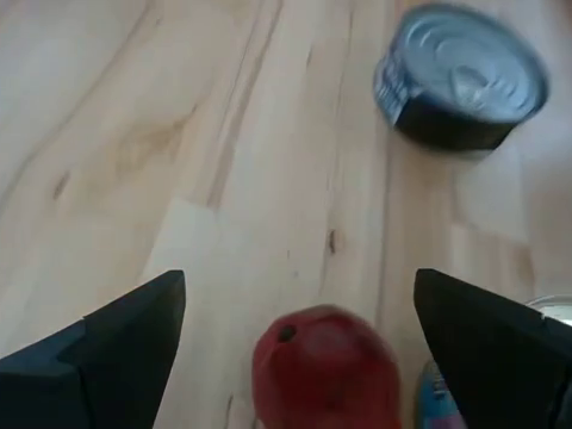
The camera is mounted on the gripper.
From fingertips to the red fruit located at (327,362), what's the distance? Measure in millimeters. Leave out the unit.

22

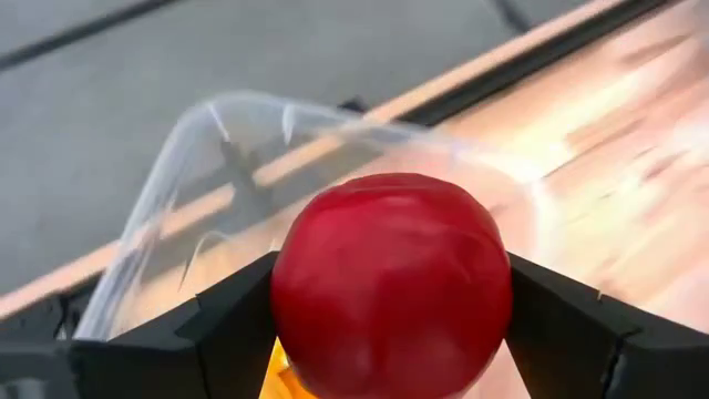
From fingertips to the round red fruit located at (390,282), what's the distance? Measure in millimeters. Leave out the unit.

35

